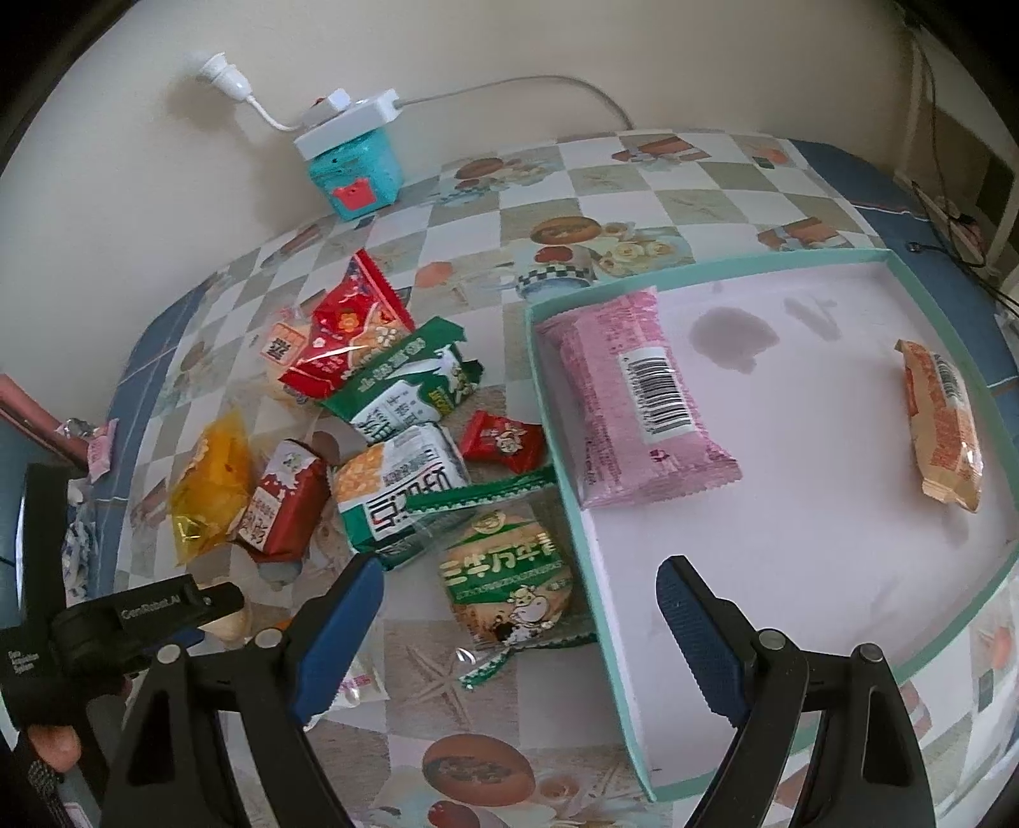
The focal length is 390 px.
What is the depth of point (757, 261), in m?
0.181
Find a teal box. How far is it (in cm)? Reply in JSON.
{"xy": [358, 174], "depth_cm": 30.3}
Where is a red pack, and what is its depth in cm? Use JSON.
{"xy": [358, 317], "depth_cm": 18.8}
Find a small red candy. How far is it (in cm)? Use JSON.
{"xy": [493, 438], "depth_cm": 18.3}
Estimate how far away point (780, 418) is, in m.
0.167
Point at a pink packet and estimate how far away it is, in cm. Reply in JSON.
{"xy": [649, 446], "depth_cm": 14.1}
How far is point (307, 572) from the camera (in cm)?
19.3
